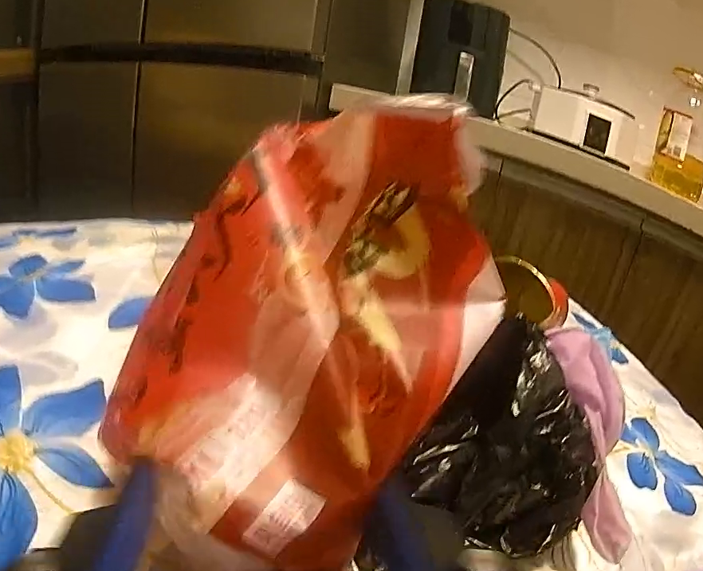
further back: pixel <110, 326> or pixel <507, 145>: pixel <507, 145>
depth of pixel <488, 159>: 87.3 cm
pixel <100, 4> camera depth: 83.3 cm
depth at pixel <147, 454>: 10.0 cm
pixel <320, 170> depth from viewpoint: 13.4 cm
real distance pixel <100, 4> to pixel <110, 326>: 94.1 cm
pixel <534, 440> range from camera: 17.6 cm
